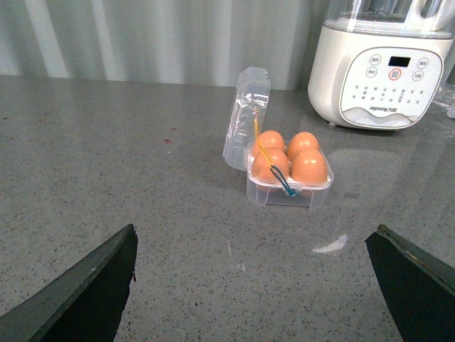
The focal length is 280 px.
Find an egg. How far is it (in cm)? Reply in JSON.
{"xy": [303, 140], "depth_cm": 35.2}
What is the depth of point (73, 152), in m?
0.419
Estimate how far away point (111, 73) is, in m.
0.747
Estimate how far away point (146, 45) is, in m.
0.711
